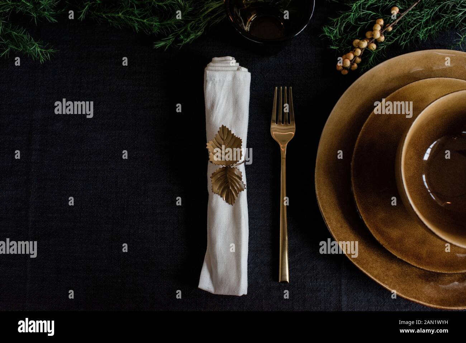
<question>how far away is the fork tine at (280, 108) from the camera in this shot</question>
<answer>46.7 centimetres</answer>
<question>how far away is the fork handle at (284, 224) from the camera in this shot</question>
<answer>45.1 centimetres</answer>
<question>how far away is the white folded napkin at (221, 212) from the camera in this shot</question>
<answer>45.2 centimetres</answer>
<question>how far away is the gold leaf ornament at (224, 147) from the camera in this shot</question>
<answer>44.5 centimetres</answer>
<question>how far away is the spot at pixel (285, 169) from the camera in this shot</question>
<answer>45.7 centimetres</answer>
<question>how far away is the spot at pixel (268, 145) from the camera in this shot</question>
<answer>46.9 centimetres</answer>
